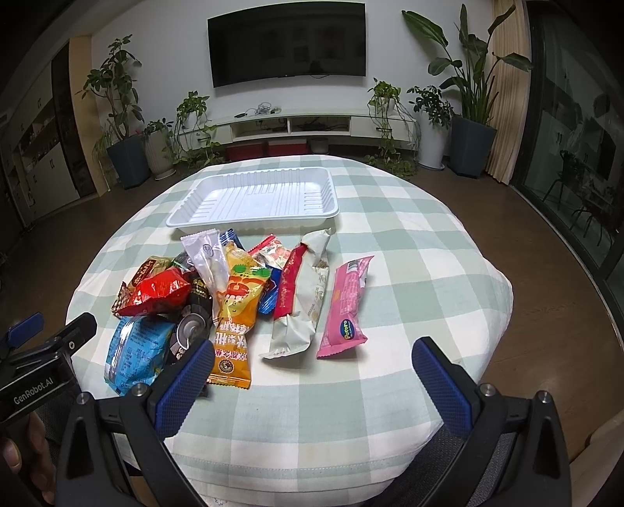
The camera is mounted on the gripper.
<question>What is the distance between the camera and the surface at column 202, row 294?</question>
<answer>8.9 in.</answer>
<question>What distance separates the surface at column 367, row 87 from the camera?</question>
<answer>63.1 in.</answer>
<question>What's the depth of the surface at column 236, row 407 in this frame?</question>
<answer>6.7 in.</answer>
